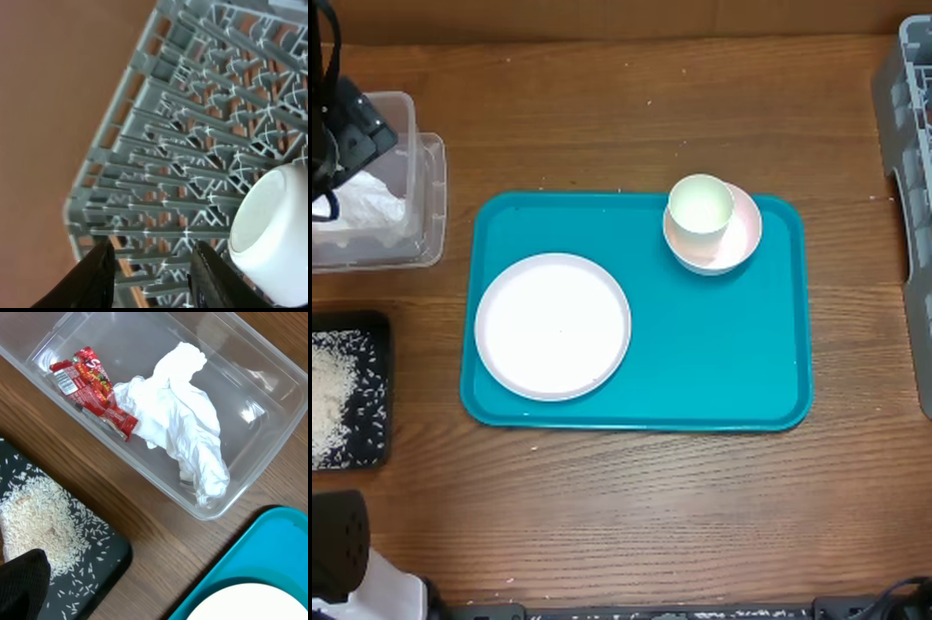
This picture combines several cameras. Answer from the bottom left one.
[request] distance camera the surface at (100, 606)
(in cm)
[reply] roughly 35.7 cm
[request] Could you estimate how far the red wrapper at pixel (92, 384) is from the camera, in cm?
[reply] roughly 36.0 cm
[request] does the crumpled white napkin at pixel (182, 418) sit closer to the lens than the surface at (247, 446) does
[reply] yes
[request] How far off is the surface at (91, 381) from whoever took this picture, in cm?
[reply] roughly 36.1 cm
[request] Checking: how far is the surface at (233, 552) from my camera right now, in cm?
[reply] roughly 35.4 cm
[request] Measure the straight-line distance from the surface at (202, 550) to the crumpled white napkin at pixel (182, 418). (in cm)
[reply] roughly 17.3 cm
